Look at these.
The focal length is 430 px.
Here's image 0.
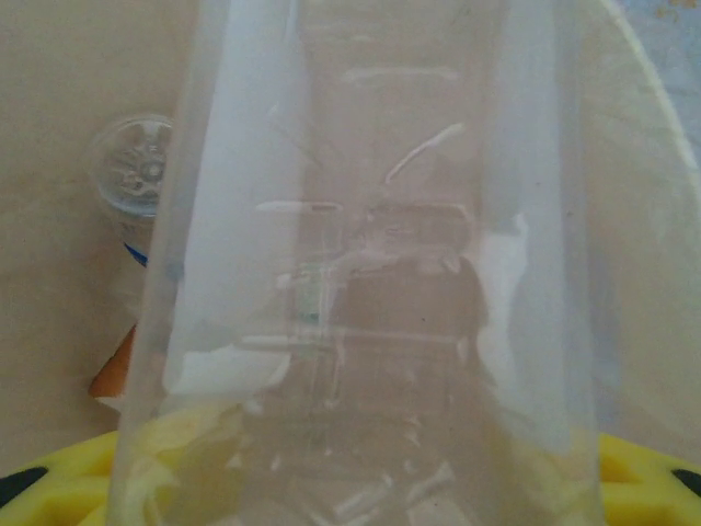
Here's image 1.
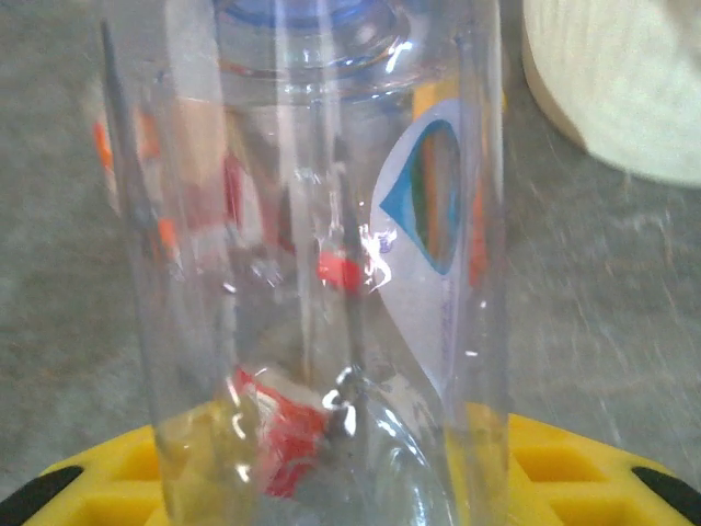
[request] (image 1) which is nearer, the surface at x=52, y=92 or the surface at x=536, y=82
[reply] the surface at x=536, y=82
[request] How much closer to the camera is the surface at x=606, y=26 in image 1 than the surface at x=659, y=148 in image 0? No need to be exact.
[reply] 7 in
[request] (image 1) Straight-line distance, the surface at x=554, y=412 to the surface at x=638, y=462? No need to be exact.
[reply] 7 in
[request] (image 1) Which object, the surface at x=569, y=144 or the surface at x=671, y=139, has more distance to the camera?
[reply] the surface at x=569, y=144
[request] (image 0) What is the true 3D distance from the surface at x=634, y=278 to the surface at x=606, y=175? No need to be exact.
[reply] 4 in
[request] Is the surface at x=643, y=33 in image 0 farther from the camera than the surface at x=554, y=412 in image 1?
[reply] yes
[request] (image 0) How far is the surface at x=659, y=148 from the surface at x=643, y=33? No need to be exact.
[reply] 4 in
